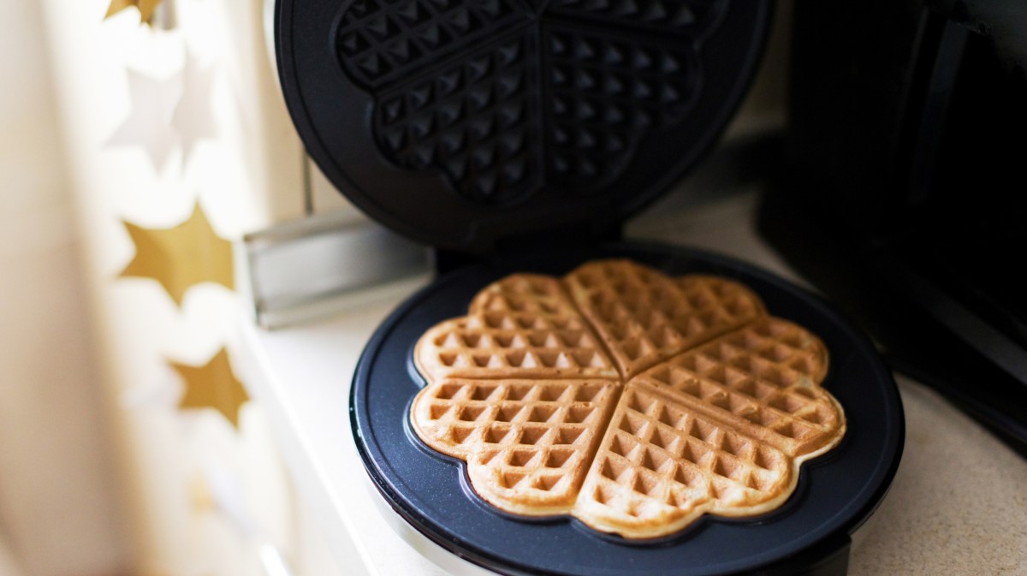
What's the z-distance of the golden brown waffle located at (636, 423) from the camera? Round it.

approximately 62 cm

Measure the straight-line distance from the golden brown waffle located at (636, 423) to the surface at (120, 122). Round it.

approximately 26 cm

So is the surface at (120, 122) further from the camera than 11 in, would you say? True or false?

true

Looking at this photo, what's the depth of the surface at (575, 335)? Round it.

approximately 67 cm

